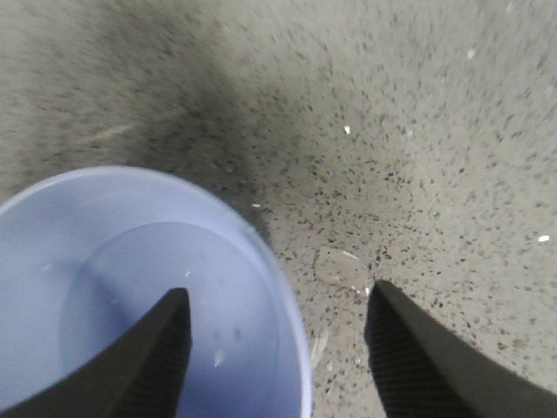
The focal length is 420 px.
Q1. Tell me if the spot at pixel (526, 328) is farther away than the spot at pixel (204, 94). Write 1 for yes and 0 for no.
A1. 0

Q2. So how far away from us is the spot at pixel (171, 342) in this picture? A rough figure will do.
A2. 9 centimeters.

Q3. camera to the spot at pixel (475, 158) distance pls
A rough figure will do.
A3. 21 centimeters.

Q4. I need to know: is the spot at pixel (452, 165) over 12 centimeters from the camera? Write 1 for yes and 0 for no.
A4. 1

